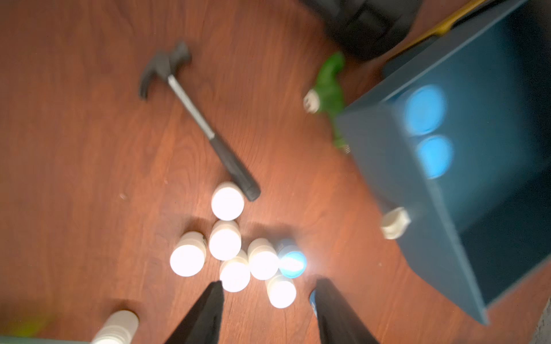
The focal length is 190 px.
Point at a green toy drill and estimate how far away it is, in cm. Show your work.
Pixel: (324, 99)
Edges: (303, 105), (344, 102)
Span in pixels = sqrt((344 - 303)^2 + (105 - 102)^2) = 41 px
Physical span ≈ 4.7 cm
Depth = focal length * physical span / span in pixels = 190 * 4.7 / 41 = 21.8 cm
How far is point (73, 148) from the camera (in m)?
0.199
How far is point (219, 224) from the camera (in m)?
0.221
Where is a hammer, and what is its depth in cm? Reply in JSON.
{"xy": [163, 65], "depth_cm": 19.0}
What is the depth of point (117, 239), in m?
0.218
